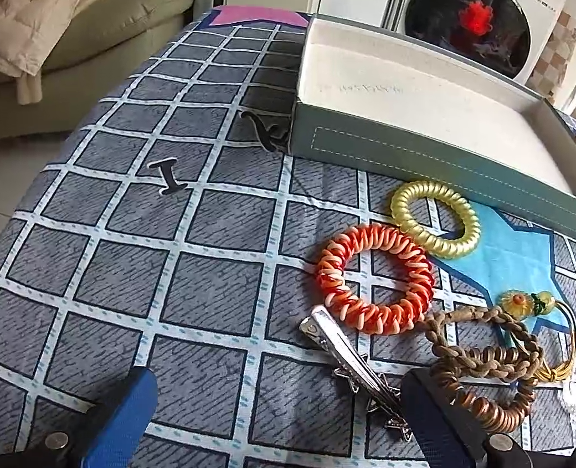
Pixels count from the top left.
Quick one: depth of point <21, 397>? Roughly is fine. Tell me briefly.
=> 95 mm.
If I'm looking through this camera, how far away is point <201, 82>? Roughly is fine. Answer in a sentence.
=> I'd estimate 249 mm.
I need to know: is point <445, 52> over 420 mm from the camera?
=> Nope.
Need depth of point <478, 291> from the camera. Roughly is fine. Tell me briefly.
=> 155 mm.
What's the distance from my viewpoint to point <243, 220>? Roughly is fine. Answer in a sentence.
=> I'd say 163 mm.
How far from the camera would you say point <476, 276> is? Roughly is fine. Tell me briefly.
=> Roughly 161 mm.
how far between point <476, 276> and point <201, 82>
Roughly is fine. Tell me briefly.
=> Roughly 236 mm in a straight line.
